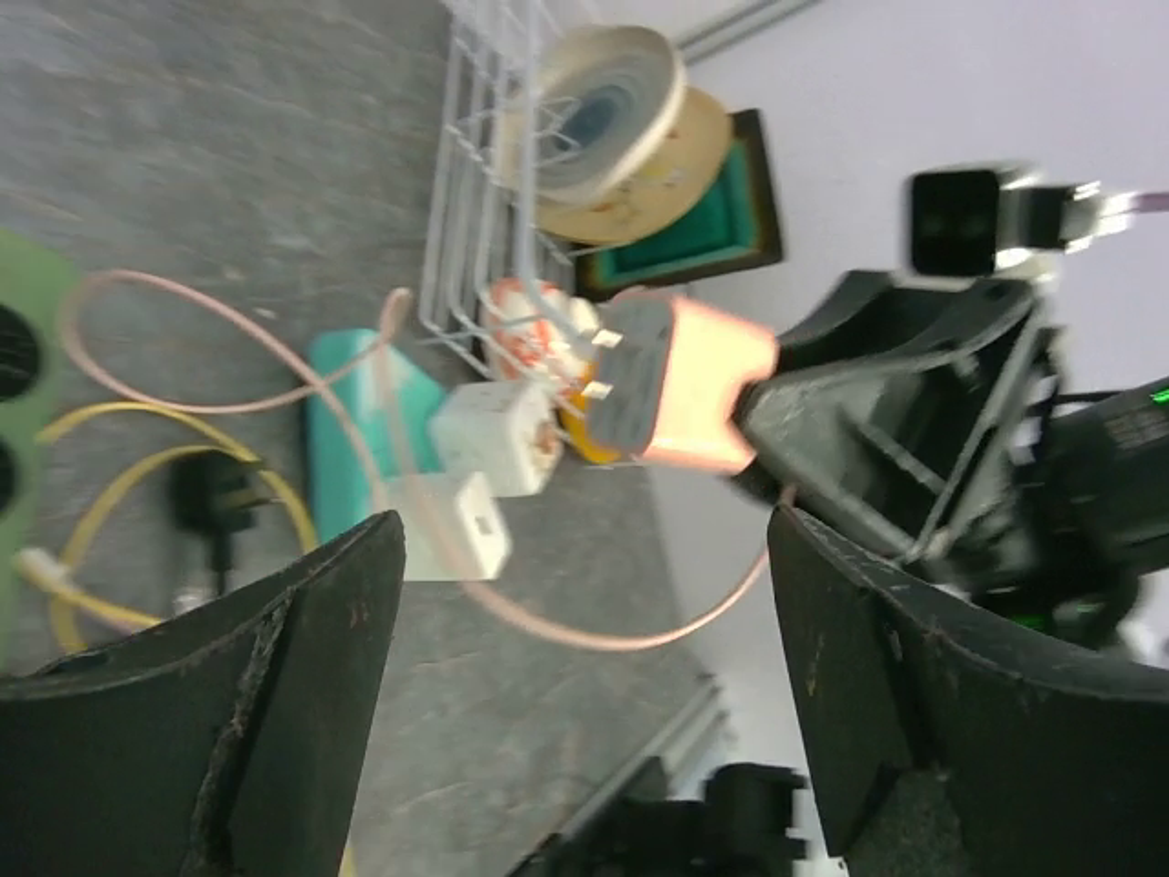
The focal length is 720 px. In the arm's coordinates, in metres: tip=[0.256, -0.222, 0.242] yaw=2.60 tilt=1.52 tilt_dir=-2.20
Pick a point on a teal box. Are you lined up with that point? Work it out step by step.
Teal box: at (342, 450)
Going straight down, the gripper lands at: (9, 683)
Offset right in the image ~ 0.085 m
Offset up in the image ~ 0.133 m
Image right, in the arm's axes = (cos(yaw), sin(yaw)) = (cos(2.60), sin(2.60)) = (-0.857, 0.516)
Image up, in the arm's axes = (-sin(yaw), cos(yaw)) = (-0.516, -0.857)
Move = offset right * image right + offset up * image up = 0.085 * (-0.857, 0.516) + 0.133 * (-0.516, -0.857) = (-0.141, -0.070) m
Goal = tip + move = (0.256, -0.222) + (-0.141, -0.070) = (0.115, -0.292) m
Distance to move = sqrt((-0.141)**2 + (-0.070)**2) = 0.157 m
Lined up (within 0.02 m)? 0.157 >= 0.02, so no
